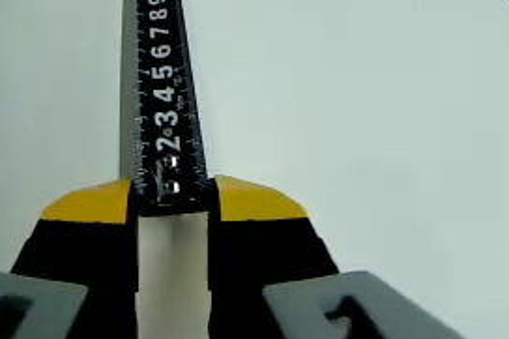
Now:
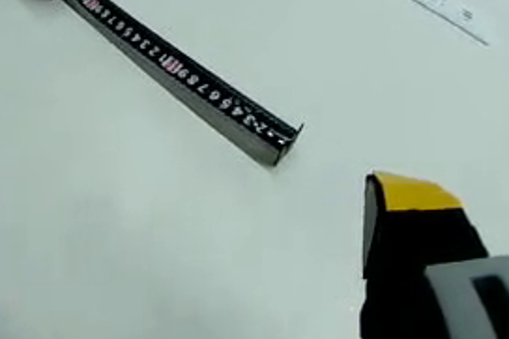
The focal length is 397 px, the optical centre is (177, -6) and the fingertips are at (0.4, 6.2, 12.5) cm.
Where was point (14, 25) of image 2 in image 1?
out of view
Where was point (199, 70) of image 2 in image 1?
[175, 6]
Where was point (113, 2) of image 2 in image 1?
out of view
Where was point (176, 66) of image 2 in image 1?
out of view
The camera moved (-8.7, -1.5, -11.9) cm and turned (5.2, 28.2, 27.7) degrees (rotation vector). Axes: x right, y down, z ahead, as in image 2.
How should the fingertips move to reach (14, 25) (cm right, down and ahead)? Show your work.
In image 1: out of view, so can't triangulate
Estimated depth ≈ 31.6 cm
Right of the camera ≈ -13.9 cm
Down from the camera ≈ 2.6 cm
Offset = (right, down, depth) − fingertips = (-13.9, 2.6, 31.6) − (0.4, 6.2, 12.5) = (-14.3, -3.6, 19.1) cm
Between the fingers? no
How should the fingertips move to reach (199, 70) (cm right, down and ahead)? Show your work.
In image 1: (175, 6)
Lens distortion: small
Without the rotation = (175, 6) rotated by (-5.2, -28.2, -27.7) degrees = (-14, 96)
Shift in x = -14 − 199 = -213 px
Pixels from centre = -14 − 177 = -191 px
Depth = (focal length × move right − pixels from centre × move ahead) / shift = (397 × (-8.7) − (-191) × (-11.9)) / (-213) = (-3453.9 − 2272.9) / (-213) = -5726.8 / (-213) = 26.9 cm
Right of the camera = (x − centre x) × depth / focal length = (199 − 177) × 26.9 / 397 = 1.5 cm
Down from the camera = (y − centre y) × depth / focal length = (70 − (-6)) × 26.9 / 397 = 5.1 cm
Offset = (right, down, depth) − fingertips = (1.5, 5.1, 26.9) − (0.4, 6.2, 12.5) = (1.1, -1.1, 14.4) cm
Between the fingers? no
